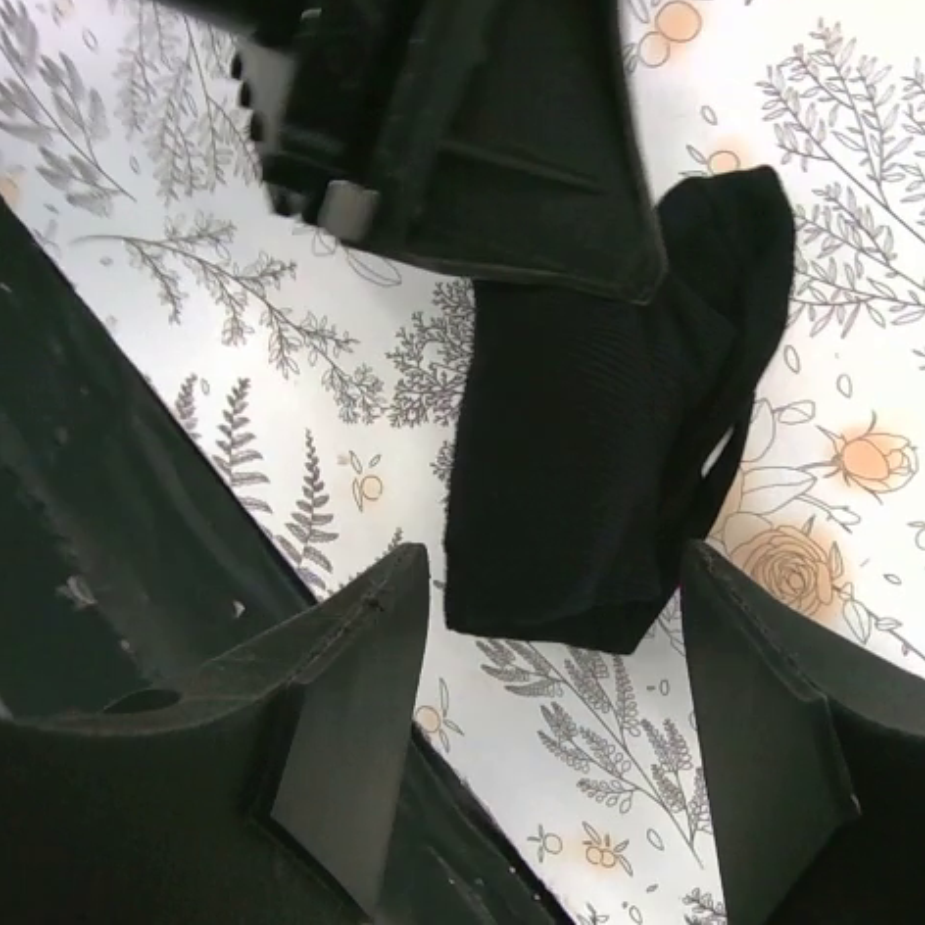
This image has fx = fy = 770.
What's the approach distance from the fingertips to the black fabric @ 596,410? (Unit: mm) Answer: 41 mm
